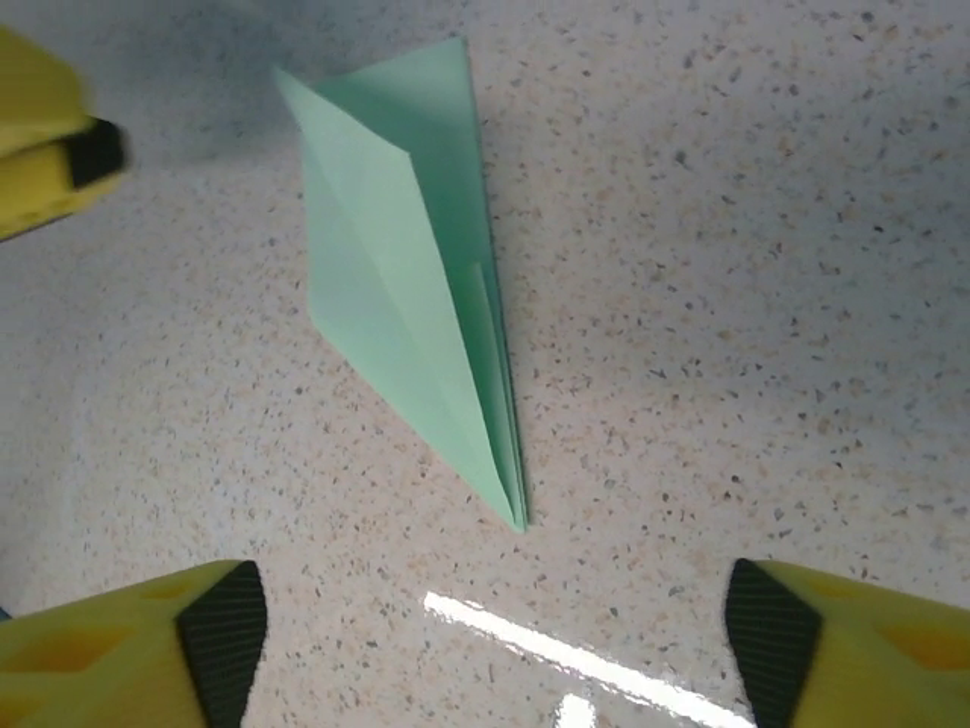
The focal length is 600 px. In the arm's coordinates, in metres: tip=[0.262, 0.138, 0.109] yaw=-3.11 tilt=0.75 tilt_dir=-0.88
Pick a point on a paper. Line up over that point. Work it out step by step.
Paper: pixel (405, 299)
Spot straight below the gripper: (661, 515)
Offset right in the picture ≈ -0.093 m
Offset up in the picture ≈ 0.078 m
Picture right, in the arm's axes = (cos(yaw), sin(yaw)) = (cos(-3.11), sin(-3.11)) = (-1.000, -0.032)
Picture up, in the arm's axes = (-sin(yaw), cos(yaw)) = (0.032, -1.000)
Move = offset right * picture right + offset up * picture up = -0.093 * (-1.000, -0.032) + 0.078 * (0.032, -1.000) = (0.095, -0.075) m
Target = tip + move = (0.262, 0.138) + (0.095, -0.075) = (0.357, 0.063) m
Length of the move = sqrt(0.095^2 + (-0.075)^2) = 0.121 m
Already lined up (within 0.02 m)? 0.121 >= 0.02, so no
